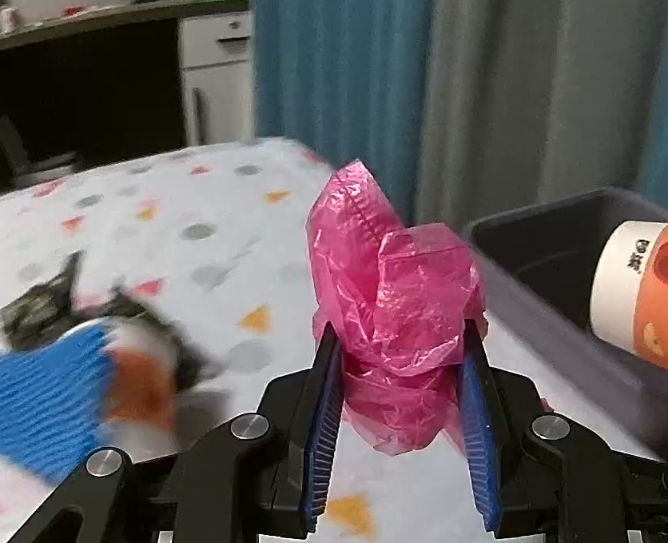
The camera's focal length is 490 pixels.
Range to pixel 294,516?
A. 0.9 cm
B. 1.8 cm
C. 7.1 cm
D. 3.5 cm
C.
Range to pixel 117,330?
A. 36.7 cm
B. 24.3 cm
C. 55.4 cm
B.
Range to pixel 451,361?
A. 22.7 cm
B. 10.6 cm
B.
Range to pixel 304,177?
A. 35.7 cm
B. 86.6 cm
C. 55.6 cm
C.
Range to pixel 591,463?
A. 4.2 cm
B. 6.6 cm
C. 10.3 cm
B.
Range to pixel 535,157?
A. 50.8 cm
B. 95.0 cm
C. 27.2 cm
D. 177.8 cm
A.
